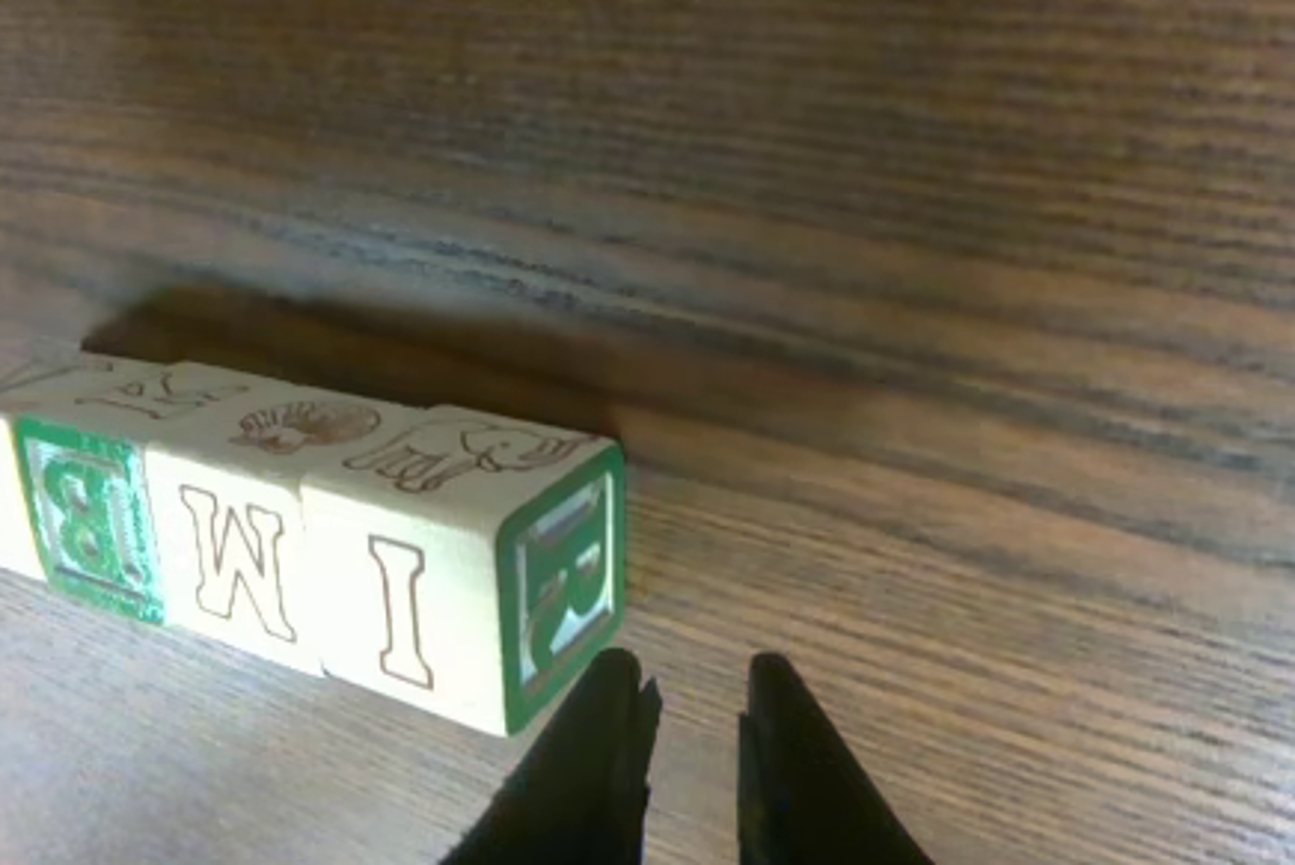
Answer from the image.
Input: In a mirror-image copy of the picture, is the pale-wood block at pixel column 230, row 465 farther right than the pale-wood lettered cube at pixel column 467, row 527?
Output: yes
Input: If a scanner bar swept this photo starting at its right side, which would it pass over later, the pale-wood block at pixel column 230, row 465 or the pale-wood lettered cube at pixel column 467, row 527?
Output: the pale-wood block
